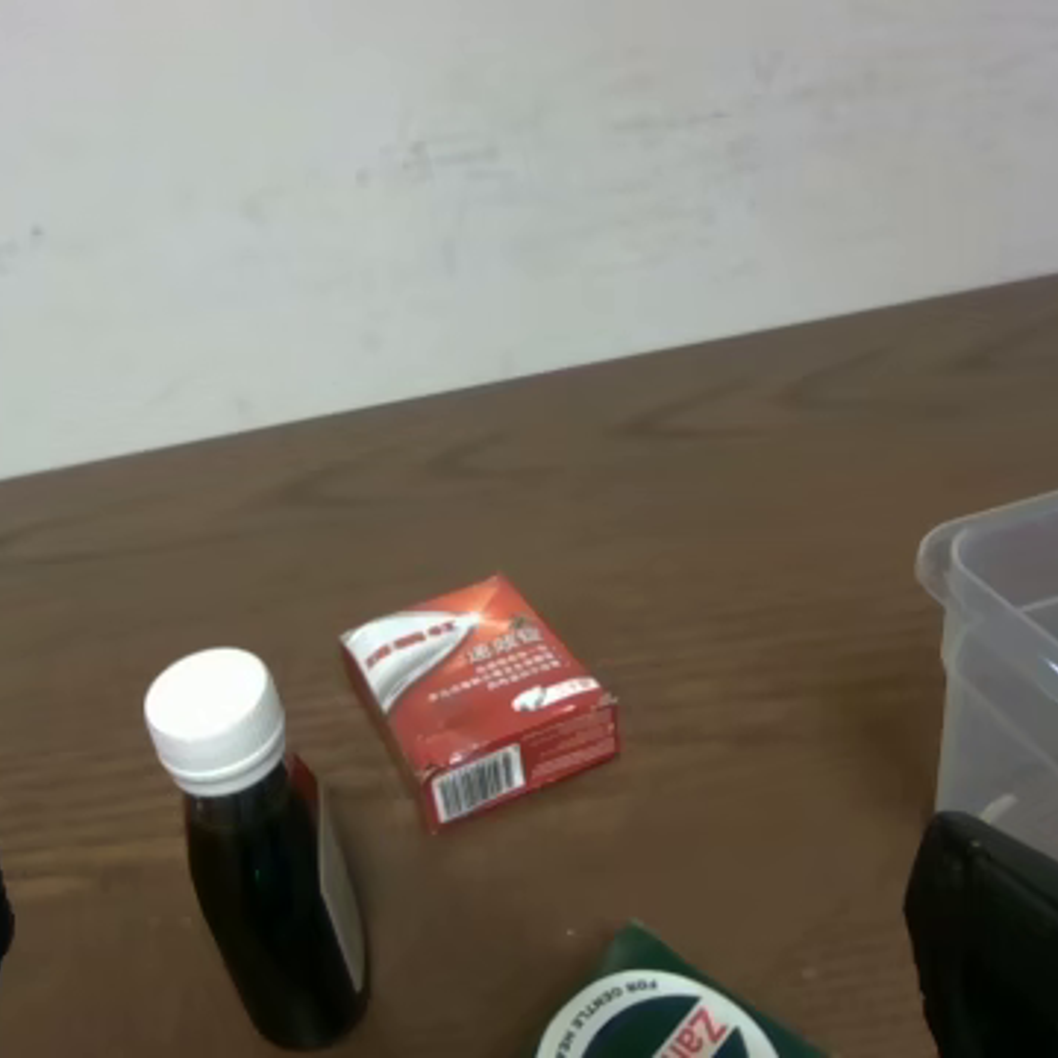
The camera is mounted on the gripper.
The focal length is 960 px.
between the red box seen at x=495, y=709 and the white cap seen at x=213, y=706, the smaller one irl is the white cap.
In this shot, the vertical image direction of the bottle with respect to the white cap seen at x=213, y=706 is down.
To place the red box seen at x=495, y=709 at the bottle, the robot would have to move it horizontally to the left in the image.
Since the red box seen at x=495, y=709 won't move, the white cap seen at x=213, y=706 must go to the right in the image to meet it.
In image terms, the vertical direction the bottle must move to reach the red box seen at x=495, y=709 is up.
